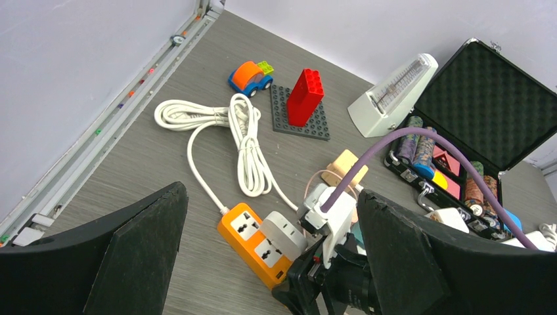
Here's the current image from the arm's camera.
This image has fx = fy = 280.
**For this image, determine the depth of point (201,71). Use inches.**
About 23.1 in

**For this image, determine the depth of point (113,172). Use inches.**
About 16.1 in

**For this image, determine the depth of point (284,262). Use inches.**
About 15.5 in

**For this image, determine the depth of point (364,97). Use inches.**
About 25.8 in

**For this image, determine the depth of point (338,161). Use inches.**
About 20.1 in

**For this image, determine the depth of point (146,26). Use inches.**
About 21.0 in

